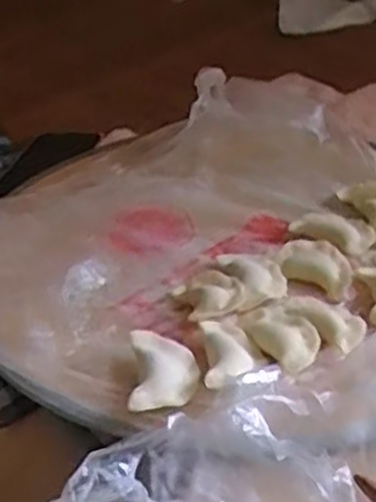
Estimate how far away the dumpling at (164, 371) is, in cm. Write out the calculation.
Endpoints: (146, 330), (146, 411)
Real span ≈ 4.2 cm
Span in the image = 411 − 330 = 81 px
Focal length ≈ 770 px
Depth = focal length × real span / span in the image = 770 × 4.2 / 81 = 39.9 cm
